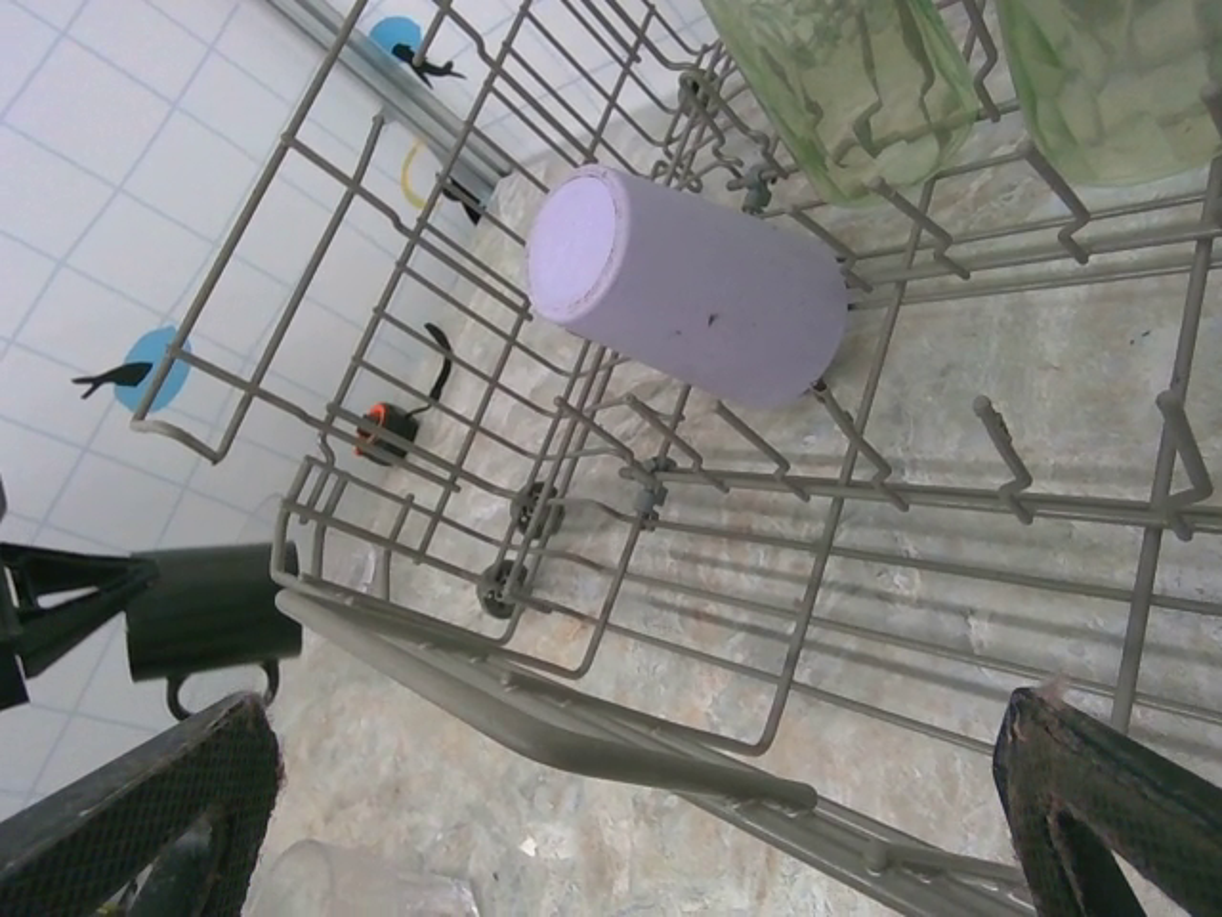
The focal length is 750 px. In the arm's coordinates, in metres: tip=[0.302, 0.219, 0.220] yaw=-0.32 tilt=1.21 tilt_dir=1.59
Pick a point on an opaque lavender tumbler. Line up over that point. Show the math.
Opaque lavender tumbler: at (728, 300)
Where the gripper would land: (1104, 884)
Error right in the image ≈ -0.040 m
Error up in the image ≈ 0.193 m
Image right, in the arm's axes = (cos(yaw), sin(yaw)) = (cos(-0.32), sin(-0.32)) = (0.949, -0.315)
Image up, in the arm's axes = (-sin(yaw), cos(yaw)) = (0.315, 0.949)
Move = error right × image right + error up × image up = -0.040 × (0.949, -0.315) + 0.193 × (0.315, 0.949) = (0.023, 0.196) m
Goal = tip + move = (0.302, 0.219) + (0.023, 0.196) = (0.325, 0.415) m
Length of the move = √(0.023² + 0.196²) = 0.197 m
Lined up before the move (within 0.02 m)? 0.197 ≥ 0.02, so no
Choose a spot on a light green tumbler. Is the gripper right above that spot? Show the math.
Light green tumbler: at (863, 81)
Where the gripper would land: (1104, 884)
Error right in the image ≈ 0.033 m, ignoring height (the point only appears left of the landing spot because of the viewpoint)
Error up in the image ≈ 0.268 m
Image right, in the arm's axes = (cos(yaw), sin(yaw)) = (cos(-0.32), sin(-0.32)) = (0.949, -0.315)
Image up, in the arm's axes = (-sin(yaw), cos(yaw)) = (0.315, 0.949)
Move = error right × image right + error up × image up = 0.033 × (0.949, -0.315) + 0.268 × (0.315, 0.949) = (0.116, 0.244) m
Goal = tip + move = (0.302, 0.219) + (0.116, 0.244) = (0.418, 0.463) m
Length of the move = √(0.116² + 0.244²) = 0.270 m
Lined up (within 0.02 m)? 0.270 ≥ 0.02, so no
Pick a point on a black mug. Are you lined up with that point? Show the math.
Black mug: at (210, 616)
Where the gripper would land: (1104, 884)
Error right in the image ≈ -0.409 m
Error up in the image ≈ 0.160 m
Image right, in the arm's axes = (cos(yaw), sin(yaw)) = (cos(-0.32), sin(-0.32)) = (0.949, -0.315)
Image up, in the arm's axes = (-sin(yaw), cos(yaw)) = (0.315, 0.949)
Move = error right × image right + error up × image up = -0.409 × (0.949, -0.315) + 0.160 × (0.315, 0.949) = (-0.338, 0.281) m
Goal = tip + move = (0.302, 0.219) + (-0.338, 0.281) = (-0.036, 0.500) m
Length of the move = √((-0.338)² + 0.281²) = 0.440 m
Lined up (within 0.02 m)? 0.440 ≥ 0.02, so no
